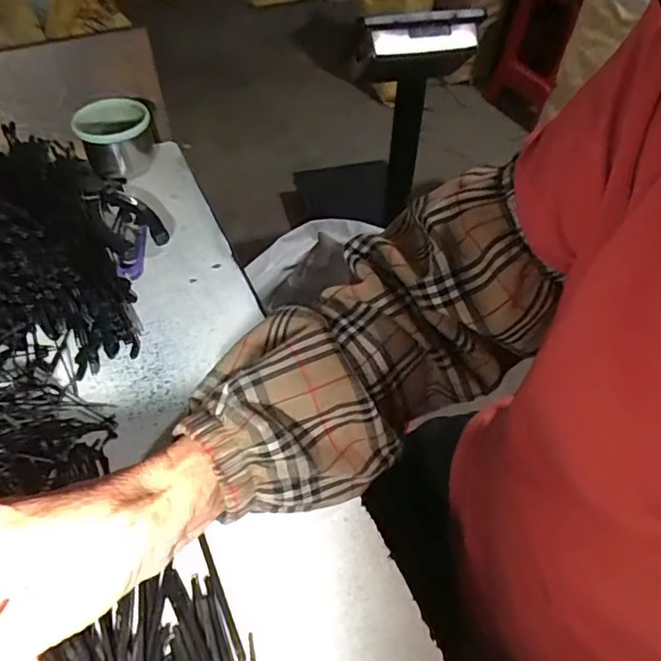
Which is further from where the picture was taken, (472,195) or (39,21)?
(39,21)

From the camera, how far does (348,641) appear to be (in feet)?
0.890

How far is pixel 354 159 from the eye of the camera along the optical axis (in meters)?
2.432

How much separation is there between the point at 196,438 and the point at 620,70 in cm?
25.1

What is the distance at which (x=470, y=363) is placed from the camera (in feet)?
1.097

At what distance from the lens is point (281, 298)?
39.16 inches

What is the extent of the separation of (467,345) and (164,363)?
0.212 meters

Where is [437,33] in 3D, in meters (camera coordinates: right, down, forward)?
(0.189, -0.524, 0.944)

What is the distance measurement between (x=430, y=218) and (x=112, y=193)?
33.4cm

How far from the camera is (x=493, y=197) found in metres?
0.292

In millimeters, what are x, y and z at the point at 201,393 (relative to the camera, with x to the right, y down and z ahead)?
(-73, 36, 305)

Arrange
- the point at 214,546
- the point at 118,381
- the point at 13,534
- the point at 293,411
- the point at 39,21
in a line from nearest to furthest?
the point at 13,534
the point at 293,411
the point at 214,546
the point at 118,381
the point at 39,21

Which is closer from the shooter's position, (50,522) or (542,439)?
(50,522)

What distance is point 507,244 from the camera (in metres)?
0.279

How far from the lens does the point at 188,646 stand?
0.270m

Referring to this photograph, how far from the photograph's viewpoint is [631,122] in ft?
0.735

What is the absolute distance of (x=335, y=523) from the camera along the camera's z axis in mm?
309

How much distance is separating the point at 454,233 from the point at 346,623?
0.214m

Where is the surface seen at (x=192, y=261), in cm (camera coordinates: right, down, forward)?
(-11.8, -5.9, 45.9)

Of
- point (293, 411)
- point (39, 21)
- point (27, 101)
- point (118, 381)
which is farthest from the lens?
point (39, 21)

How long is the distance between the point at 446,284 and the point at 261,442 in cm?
12.7

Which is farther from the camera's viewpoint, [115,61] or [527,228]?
[115,61]

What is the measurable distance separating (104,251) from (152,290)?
5.5cm
